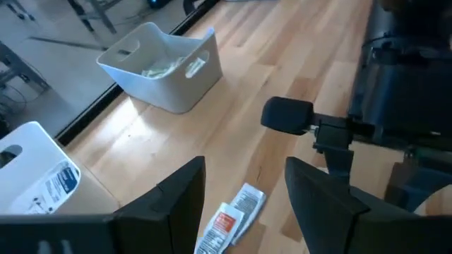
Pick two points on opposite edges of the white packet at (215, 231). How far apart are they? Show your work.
Physical size ≈ 3.1 cm
Opposite edges: (206, 226), (231, 239)
Size in the image = √((231 − 206)² + (239 − 226)²) = 28 px
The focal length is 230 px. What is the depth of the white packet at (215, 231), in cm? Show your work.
Depth = focal length × physical size ÷ size in the image = 230 × 3.1 ÷ 28 = 25.5 cm
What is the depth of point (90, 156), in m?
0.37
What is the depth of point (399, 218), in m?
0.05
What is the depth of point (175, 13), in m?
3.02
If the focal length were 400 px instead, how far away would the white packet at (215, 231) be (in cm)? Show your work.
Depth = focal length × physical size ÷ size in the image = 400 × 3.1 ÷ 28 = 44.3 cm
